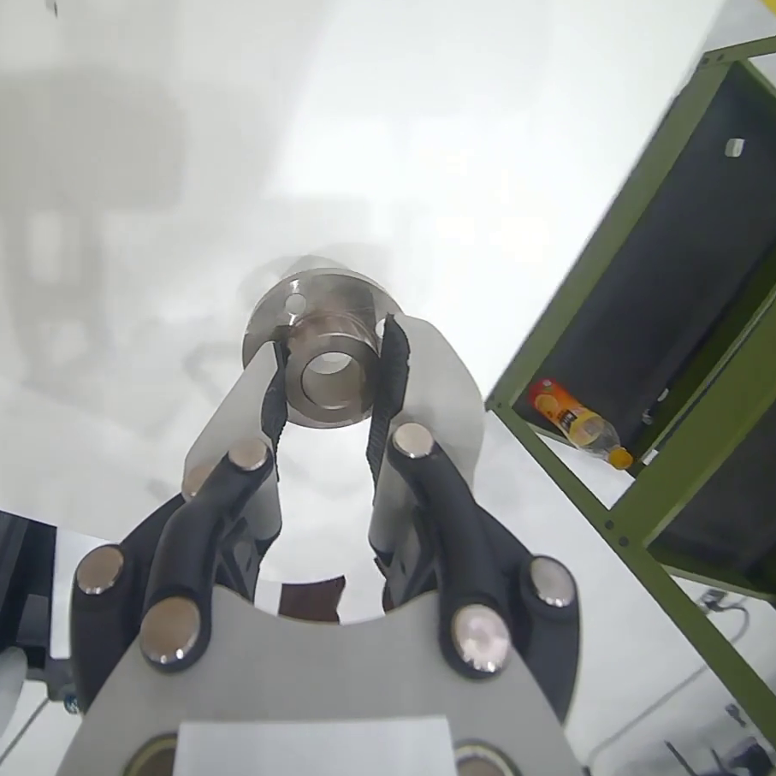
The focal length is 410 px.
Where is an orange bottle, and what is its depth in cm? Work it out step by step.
Pixel: (579, 419)
Opposite edges: (529, 386), (630, 465)
Size in the image = √((630 - 529)² + (465 - 386)²) = 128 px
Physical size ≈ 20.4 cm
Depth = focal length × physical size / size in the image = 410 × 20.4 / 128 = 65.3 cm
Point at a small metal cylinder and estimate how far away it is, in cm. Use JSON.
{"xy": [316, 401], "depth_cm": 11.9}
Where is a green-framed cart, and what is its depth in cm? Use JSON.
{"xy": [701, 329], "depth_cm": 74.3}
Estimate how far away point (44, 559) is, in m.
0.589
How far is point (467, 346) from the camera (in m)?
0.161
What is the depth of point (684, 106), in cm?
58.3
